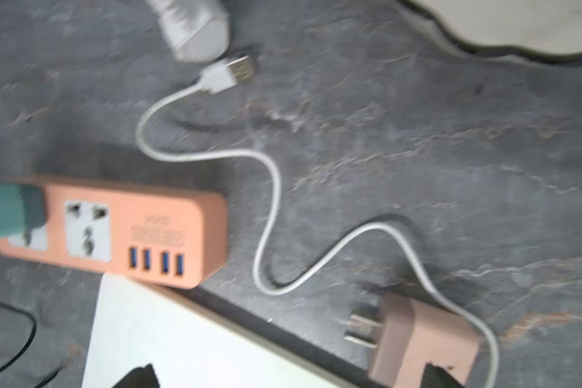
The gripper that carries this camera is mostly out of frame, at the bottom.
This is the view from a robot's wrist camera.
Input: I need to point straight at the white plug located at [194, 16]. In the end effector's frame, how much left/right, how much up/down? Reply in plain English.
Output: You'd move 4.6 cm to the left and 10.0 cm up.
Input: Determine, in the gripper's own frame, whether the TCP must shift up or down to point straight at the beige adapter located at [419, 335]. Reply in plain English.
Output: Move the gripper down.
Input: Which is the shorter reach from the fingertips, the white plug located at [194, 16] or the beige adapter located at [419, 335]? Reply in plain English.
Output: The beige adapter is the closer one.
